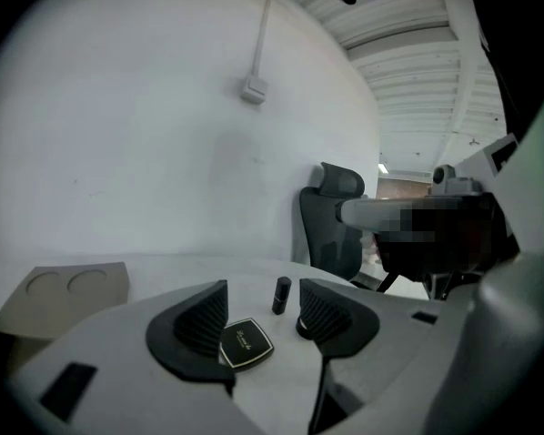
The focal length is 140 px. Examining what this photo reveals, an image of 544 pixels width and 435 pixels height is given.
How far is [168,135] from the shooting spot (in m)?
0.281

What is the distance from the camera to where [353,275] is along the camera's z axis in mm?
805

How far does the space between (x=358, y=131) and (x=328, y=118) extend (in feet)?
1.920

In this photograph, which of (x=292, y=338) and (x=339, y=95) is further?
(x=339, y=95)

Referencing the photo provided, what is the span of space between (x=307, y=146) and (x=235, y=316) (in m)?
0.715

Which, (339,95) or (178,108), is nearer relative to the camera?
(178,108)

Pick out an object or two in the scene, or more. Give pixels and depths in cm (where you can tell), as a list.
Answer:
- white wall [157,149]: 27.4 cm
- lipstick [283,295]: 21.4 cm
- compact [245,342]

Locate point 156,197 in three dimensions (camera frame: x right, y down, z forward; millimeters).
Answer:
(-314, -52, 301)

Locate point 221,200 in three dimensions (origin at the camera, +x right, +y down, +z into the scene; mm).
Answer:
(-164, -55, 423)

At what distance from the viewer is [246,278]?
1.038ft

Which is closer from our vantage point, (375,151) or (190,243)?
(190,243)

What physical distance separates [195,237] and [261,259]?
0.223m

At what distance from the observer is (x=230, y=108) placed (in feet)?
1.198

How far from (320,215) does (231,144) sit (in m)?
0.504

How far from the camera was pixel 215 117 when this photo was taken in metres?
0.346

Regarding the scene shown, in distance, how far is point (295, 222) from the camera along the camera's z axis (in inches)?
26.69

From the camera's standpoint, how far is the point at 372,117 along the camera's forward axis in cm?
128.0

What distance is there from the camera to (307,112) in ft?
1.891
